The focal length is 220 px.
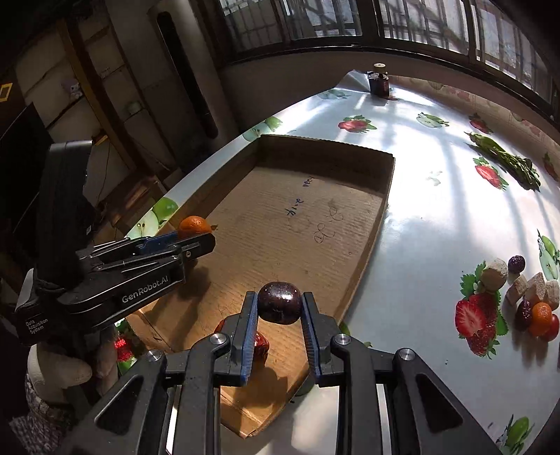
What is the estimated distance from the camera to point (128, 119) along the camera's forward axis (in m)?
1.260

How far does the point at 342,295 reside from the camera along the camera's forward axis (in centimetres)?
16.9

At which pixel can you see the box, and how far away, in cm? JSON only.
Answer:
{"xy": [382, 210], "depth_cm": 20.4}

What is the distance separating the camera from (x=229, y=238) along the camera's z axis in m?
0.234

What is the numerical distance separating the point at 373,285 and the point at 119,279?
0.610 ft

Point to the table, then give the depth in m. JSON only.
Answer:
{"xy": [438, 245], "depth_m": 0.171}

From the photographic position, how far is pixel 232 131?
179.3 centimetres

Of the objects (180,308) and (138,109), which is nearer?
(180,308)

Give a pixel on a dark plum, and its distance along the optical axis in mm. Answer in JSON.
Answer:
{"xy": [279, 306], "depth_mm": 105}

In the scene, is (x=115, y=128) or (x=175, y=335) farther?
(x=115, y=128)

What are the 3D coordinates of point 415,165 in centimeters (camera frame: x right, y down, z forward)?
(19.8, -10.9, 24.5)

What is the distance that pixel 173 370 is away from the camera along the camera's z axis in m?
0.062

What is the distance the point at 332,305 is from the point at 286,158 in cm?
22.5

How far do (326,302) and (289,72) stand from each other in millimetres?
1582

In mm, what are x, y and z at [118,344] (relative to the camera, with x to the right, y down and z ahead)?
(-173, 112, 167)

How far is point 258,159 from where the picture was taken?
314 millimetres

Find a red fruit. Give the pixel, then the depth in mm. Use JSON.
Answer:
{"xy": [261, 345], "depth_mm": 141}

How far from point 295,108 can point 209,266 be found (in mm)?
374

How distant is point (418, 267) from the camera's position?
0.544ft

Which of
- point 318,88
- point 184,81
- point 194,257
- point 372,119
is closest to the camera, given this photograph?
point 194,257

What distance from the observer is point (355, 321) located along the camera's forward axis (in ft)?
0.509
